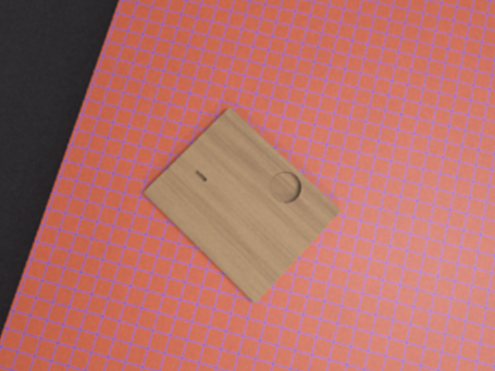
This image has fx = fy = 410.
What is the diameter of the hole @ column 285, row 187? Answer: 33 millimeters
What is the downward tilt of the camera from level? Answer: 82°
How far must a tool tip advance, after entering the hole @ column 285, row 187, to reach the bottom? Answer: 7 millimeters
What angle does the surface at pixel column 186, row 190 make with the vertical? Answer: 90°
